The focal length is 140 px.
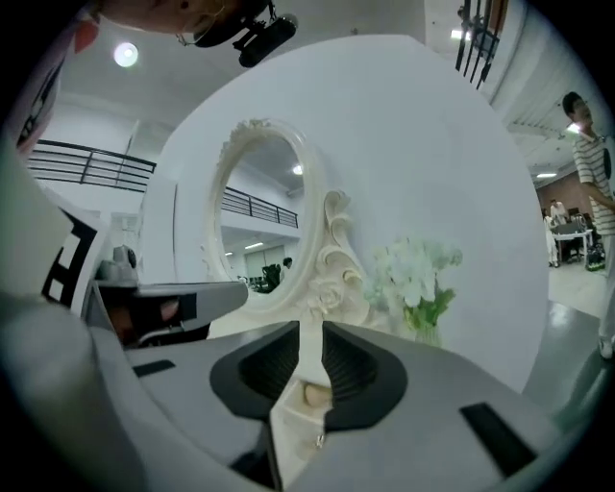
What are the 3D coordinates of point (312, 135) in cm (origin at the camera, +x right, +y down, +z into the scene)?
(0.6, -28.4, 31.6)

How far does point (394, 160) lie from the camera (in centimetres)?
24.8

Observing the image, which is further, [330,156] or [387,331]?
[330,156]

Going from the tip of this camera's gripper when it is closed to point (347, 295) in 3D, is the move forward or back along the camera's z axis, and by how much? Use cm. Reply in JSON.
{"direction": "forward", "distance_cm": 14.8}

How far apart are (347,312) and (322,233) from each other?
16.0 centimetres

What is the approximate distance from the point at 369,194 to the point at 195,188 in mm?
791

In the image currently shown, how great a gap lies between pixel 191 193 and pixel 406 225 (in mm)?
918

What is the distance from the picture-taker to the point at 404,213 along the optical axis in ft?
0.785

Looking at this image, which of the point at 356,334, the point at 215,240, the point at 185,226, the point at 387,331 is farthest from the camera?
the point at 185,226

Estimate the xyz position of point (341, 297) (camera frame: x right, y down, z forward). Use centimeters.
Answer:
(5.8, 9.4, 25.8)

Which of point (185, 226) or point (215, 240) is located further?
point (185, 226)

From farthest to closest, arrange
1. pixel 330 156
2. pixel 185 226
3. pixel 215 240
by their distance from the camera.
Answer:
pixel 185 226 > pixel 215 240 > pixel 330 156

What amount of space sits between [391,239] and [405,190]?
10.0cm

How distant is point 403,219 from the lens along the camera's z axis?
23.9 cm

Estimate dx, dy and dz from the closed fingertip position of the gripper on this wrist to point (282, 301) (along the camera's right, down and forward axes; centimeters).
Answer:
(-5.6, 7.1, 21.1)

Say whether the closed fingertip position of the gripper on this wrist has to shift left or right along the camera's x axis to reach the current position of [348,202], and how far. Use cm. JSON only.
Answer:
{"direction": "right", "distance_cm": 7.9}

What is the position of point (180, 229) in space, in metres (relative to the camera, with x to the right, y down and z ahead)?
(-0.757, -0.103, 0.677)

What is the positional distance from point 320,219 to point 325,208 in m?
0.024

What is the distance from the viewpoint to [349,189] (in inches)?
10.89

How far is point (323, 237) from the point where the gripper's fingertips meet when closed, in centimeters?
19.3

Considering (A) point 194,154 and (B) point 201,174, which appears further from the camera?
(A) point 194,154

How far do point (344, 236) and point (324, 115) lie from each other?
336 millimetres

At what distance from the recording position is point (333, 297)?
26.4 cm

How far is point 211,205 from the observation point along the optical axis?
0.521 meters

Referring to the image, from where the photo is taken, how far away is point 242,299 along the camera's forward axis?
12.9cm

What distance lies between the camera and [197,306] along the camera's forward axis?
0.297 ft

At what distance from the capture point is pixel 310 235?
0.934 feet
